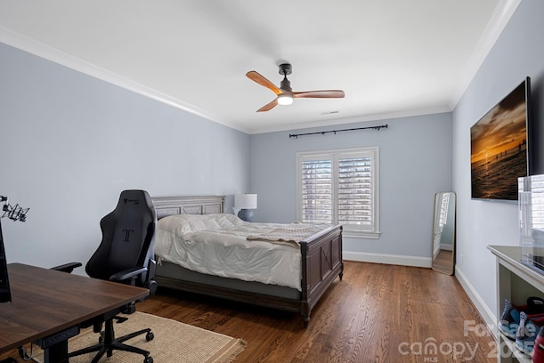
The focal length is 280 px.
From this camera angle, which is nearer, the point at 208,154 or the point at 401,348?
the point at 401,348

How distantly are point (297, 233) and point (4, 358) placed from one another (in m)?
2.69

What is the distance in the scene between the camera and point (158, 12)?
2151mm

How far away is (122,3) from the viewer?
205cm

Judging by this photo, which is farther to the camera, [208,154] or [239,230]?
[208,154]

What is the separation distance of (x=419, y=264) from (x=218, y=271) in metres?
3.48

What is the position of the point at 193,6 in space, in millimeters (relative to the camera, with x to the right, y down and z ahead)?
(-586, -1310, 2084)

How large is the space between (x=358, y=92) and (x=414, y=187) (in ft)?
6.52

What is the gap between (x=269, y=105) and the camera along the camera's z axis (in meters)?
3.38

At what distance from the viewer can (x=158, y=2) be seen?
2.04 meters

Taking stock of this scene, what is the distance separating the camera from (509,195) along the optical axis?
6.68 feet

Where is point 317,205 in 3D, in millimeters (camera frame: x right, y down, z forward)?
(891, 463, 5443)

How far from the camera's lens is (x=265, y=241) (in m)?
2.89

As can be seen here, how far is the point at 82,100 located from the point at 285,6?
7.89 feet

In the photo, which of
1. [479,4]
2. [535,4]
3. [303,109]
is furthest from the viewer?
[303,109]

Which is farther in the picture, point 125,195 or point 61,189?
point 61,189

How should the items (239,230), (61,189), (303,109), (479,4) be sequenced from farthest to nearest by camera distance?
(303,109)
(239,230)
(61,189)
(479,4)

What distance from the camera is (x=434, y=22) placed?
7.56 ft

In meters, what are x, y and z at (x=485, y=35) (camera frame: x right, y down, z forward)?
(1.88, -1.29, 2.46)

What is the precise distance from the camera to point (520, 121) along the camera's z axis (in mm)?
1825

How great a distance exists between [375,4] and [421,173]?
3.38 m

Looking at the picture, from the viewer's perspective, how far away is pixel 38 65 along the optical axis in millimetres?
2673

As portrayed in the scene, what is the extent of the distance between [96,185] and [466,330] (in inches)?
158
